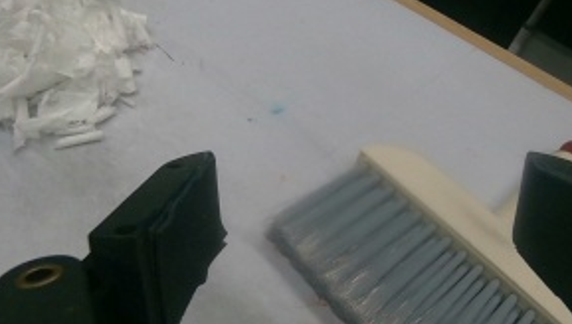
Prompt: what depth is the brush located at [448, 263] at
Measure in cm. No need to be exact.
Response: 20cm.

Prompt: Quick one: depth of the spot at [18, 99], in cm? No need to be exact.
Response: 23cm.

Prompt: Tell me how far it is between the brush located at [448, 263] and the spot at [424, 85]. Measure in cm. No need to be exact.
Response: 19cm.

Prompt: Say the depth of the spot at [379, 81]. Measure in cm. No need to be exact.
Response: 33cm.

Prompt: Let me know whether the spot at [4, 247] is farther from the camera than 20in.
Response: No.

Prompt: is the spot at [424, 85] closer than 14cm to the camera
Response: No.

